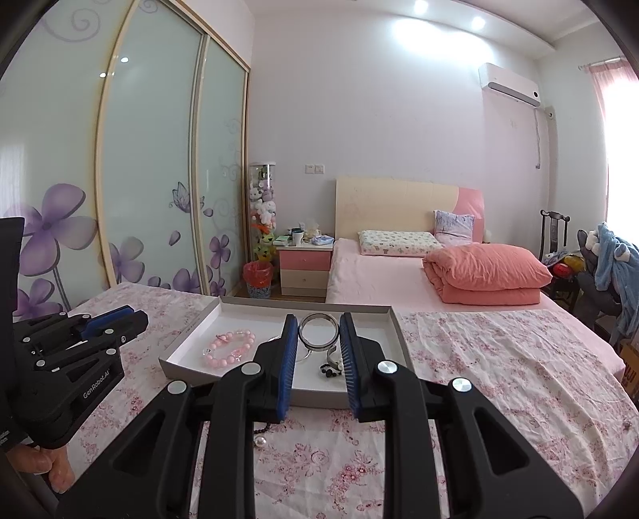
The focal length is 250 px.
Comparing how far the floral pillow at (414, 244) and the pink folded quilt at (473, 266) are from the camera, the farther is the floral pillow.
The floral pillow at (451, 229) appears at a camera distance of 76.9 inches.
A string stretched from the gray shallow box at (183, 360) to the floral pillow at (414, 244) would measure 68.9 inches.
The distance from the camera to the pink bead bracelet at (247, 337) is 14.1 inches.
